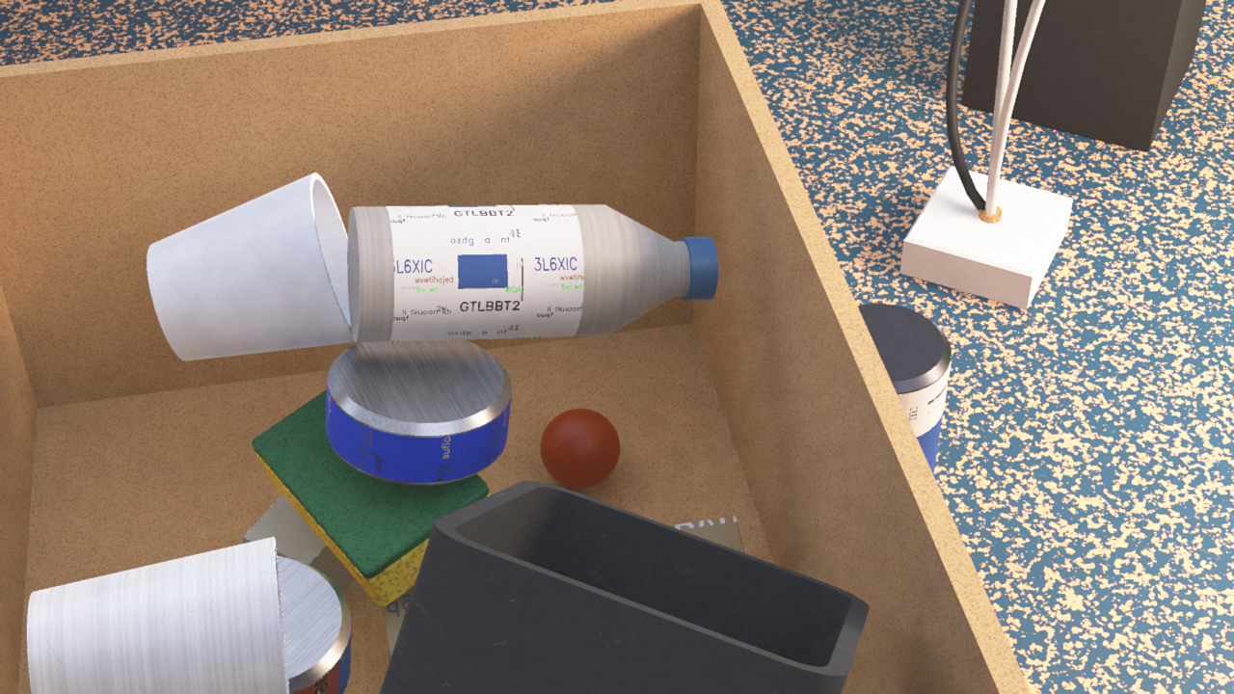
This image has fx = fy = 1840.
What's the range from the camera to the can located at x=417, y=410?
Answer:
32.5 inches.
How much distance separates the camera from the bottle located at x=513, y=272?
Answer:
32.4 inches.
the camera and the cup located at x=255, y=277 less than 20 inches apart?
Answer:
No.
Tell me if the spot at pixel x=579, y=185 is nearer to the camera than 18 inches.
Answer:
No.
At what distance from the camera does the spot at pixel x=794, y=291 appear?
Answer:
32.6 inches.
